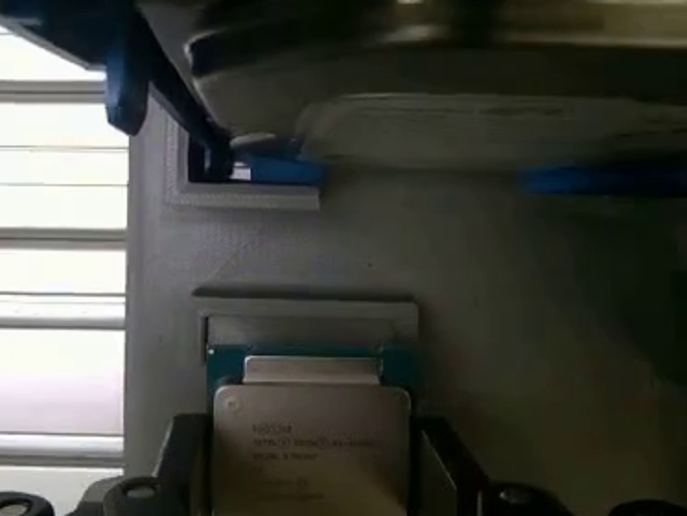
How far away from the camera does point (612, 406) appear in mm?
203

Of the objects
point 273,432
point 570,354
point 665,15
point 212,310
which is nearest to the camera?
point 665,15

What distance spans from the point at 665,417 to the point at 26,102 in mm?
191

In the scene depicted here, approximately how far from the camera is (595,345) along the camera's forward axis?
0.659ft

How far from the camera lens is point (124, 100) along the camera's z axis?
5.8cm

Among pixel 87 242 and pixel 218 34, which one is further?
pixel 87 242

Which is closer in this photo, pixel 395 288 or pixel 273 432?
pixel 273 432

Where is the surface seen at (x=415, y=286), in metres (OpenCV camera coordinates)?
(0.018, 0.007, 0.194)

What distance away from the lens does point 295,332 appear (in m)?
0.183

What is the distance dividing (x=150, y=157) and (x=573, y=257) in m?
0.113

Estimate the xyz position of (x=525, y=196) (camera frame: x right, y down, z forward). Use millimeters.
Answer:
(47, -16, 195)

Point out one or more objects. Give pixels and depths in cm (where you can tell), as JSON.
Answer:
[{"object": "hard drive", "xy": [490, 59]}, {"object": "cpu", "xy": [310, 469], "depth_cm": 14.5}, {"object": "grey fixture", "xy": [547, 301], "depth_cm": 19.8}]

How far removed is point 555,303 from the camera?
0.198 meters

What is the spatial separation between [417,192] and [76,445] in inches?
4.59

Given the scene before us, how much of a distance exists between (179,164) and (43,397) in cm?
9.1

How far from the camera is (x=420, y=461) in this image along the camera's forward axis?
0.481 ft

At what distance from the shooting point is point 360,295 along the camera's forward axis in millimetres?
192

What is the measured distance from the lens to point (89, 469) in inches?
7.78
